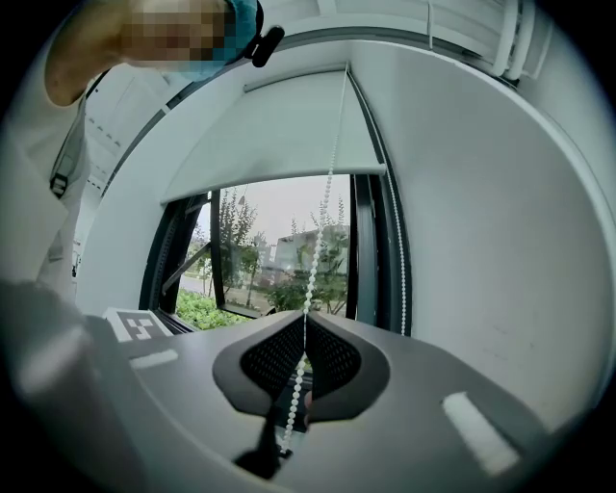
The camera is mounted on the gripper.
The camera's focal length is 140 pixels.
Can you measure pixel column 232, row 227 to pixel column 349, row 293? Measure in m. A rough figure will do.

Around 0.57 meters, point to point.

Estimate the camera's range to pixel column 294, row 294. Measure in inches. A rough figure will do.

It's 23 inches away.

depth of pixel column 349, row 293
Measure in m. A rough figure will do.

Roughly 0.51 meters from the viewpoint.

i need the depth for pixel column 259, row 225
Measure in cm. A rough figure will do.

Roughly 59 centimeters from the viewpoint.

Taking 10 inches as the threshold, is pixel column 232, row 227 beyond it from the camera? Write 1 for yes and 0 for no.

1

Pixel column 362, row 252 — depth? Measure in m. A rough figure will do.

Maybe 0.27 meters.

